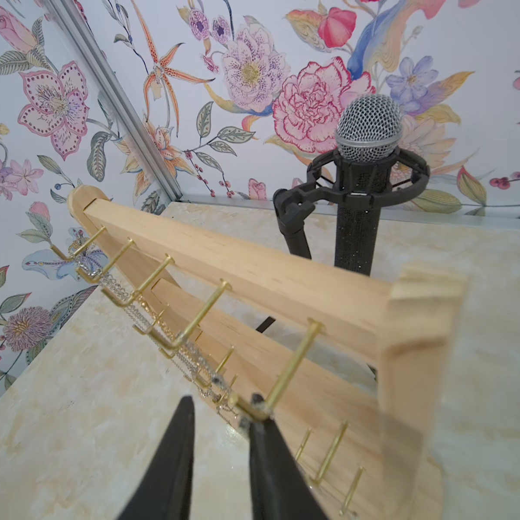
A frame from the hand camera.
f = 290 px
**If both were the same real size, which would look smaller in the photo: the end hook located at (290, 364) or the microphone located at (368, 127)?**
the microphone

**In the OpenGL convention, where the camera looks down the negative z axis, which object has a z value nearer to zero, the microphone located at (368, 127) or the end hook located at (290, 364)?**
the end hook

